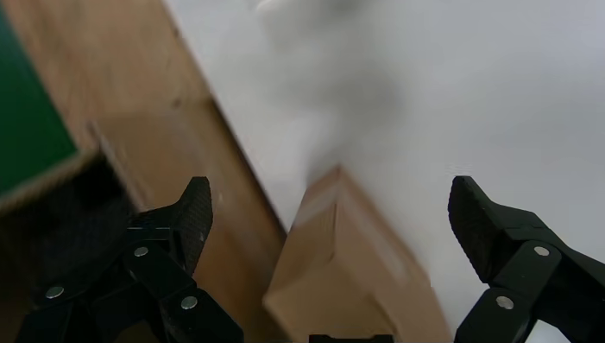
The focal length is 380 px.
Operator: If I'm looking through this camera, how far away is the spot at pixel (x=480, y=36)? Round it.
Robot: 39 cm.
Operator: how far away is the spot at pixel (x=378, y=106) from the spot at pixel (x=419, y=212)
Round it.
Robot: 13 cm.
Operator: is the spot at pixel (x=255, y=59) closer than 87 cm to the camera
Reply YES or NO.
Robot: YES.
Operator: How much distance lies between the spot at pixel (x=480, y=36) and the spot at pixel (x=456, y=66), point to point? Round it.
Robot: 4 cm.
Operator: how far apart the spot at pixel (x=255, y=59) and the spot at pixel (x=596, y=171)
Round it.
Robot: 40 cm.
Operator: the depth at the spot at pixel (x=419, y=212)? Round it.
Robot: 44 cm.
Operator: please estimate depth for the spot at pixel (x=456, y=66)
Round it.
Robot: 39 cm.
